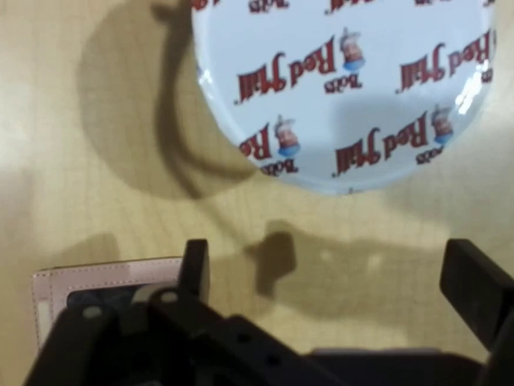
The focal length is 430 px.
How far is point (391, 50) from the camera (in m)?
0.13
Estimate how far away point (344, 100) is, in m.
0.13
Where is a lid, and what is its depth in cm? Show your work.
Location: (345, 81)
Edge pixels: (205, 96), (484, 96)
Size in pixels = 484 - 205 = 279 px
True size ≈ 8.7 cm
Depth = focal length × true size / size in pixels = 430 × 8.7 / 279 = 13.4 cm
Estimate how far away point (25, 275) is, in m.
0.21
